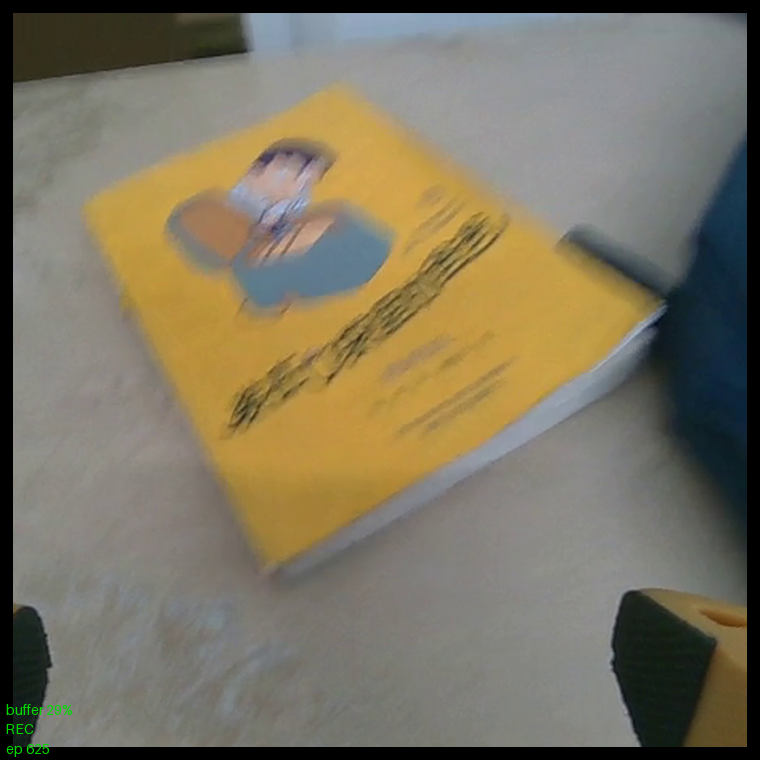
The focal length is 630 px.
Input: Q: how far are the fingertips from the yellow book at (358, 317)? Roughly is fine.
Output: 0.15 meters
